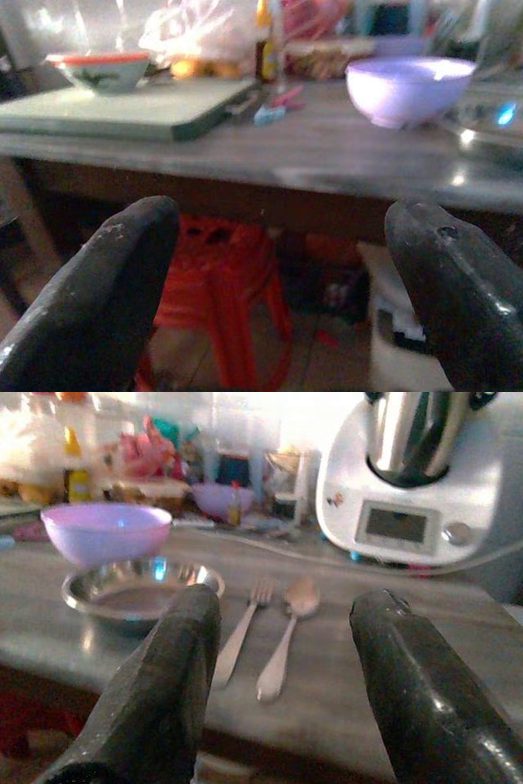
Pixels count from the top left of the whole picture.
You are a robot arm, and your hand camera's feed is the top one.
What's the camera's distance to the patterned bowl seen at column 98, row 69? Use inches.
19.4 in
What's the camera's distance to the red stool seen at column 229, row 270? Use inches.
22.3 in
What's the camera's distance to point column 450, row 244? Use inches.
2.7 in
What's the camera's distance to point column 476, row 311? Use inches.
2.4 in
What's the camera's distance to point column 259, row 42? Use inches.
24.8 in
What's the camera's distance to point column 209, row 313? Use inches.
22.7 in
